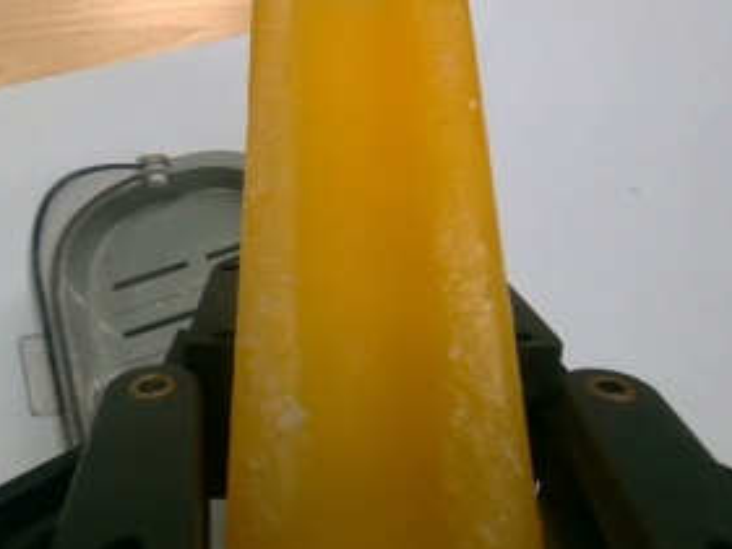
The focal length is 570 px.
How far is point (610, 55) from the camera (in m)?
0.293
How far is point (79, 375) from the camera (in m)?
0.166
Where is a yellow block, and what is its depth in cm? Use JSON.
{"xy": [384, 524], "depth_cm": 6.6}
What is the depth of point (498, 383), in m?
0.073
